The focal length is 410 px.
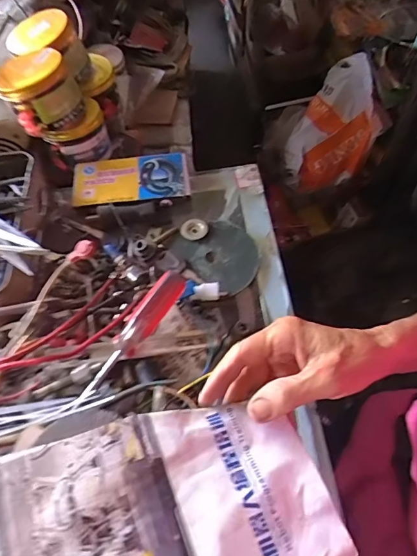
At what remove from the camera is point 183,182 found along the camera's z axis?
1.647 feet

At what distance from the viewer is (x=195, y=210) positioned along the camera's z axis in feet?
1.678

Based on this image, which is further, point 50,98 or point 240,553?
point 50,98

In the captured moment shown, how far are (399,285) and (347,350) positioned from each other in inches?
44.20

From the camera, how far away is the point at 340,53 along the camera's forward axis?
1.675m

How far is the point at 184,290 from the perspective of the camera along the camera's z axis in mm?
415

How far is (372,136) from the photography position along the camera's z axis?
1174 millimetres

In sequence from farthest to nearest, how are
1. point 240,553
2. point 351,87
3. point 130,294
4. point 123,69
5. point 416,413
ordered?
1. point 351,87
2. point 123,69
3. point 130,294
4. point 416,413
5. point 240,553

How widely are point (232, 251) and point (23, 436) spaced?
10.73 inches

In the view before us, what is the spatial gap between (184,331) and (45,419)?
14.8 cm

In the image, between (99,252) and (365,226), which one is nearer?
(99,252)

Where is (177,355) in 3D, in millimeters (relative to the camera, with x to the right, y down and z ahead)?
(-30, 76, 407)

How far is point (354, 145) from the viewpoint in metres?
1.242

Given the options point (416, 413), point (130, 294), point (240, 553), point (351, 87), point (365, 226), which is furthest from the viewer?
point (365, 226)

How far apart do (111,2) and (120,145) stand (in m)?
0.502

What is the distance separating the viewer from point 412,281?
1.294 meters

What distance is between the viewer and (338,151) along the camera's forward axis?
1234 millimetres

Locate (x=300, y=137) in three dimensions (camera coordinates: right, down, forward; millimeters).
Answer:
(273, -419, 1221)

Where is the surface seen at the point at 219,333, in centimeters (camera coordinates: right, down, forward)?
(1.1, 5.6, 42.2)

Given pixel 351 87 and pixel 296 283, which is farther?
pixel 296 283

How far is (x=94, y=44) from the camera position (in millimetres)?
798

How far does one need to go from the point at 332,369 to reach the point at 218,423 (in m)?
0.089

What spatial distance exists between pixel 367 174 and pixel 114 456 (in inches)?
48.60
